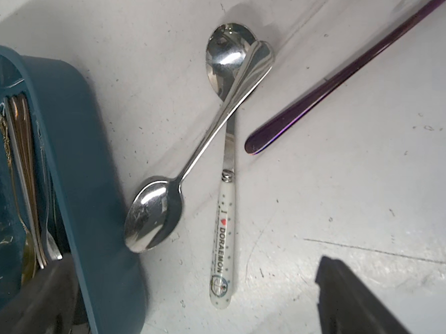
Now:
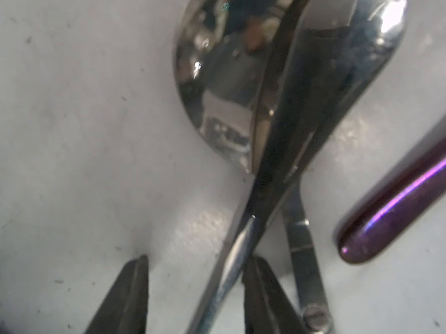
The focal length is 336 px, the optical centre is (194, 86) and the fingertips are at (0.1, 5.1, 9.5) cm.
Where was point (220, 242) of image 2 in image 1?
[205, 130]
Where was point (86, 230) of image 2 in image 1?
[159, 108]
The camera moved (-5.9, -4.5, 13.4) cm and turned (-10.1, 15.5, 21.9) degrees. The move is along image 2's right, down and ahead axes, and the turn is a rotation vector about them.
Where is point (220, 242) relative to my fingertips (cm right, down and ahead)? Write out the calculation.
In image 1: (205, 130)
Lens distortion: small
With the camera's turn undone = (205, 130) rotated by (10.1, -15.5, -21.9) degrees = (120, 82)
Disparity in y = 82 - 242 = -160 px
Pixels from centre = 82 - 86 = -4 px
Depth = (focal length * move down - pixels from centre * move ahead) / disparity = (336 * (-4.5) - (-4) * 13.4) / (-160) = (-1512 - (-53.6)) / (-160) = -1458.4 / (-160) = 9.1 cm
Right of the camera: about 0.7 cm
Down from the camera: about 3.9 cm
Offset = (right, down, depth) - fingertips = (0.7, 3.9, 9.1) - (0.1, 5.1, 9.5) = (0.6, -1.2, -0.4) cm
Is that point where the fingertips would close? maybe
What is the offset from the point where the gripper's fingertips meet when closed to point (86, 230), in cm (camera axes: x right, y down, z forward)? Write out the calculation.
In image 1: (159, 108)
Lens distortion: small
With the camera's turn undone = (159, 108) rotated by (10.1, -15.5, -21.9) degrees = (64, 80)
Disparity in y = 80 - 230 = -150 px
Pixels from centre = 80 - 86 = -6 px
Depth = (focal length * move down - pixels from centre * move ahead) / disparity = (336 * (-4.5) - (-6) * 13.4) / (-150) = (-1512 - (-80.4)) / (-150) = -1431.6 / (-150) = 9.5 cm
Right of the camera: about -3.1 cm
Down from the camera: about 3.8 cm
Offset = (right, down, depth) - fingertips = (-3.1, 3.8, 9.5) - (0.1, 5.1, 9.5) = (-3.2, -1.3, 0.0) cm
Is that point where the fingertips would close? maybe
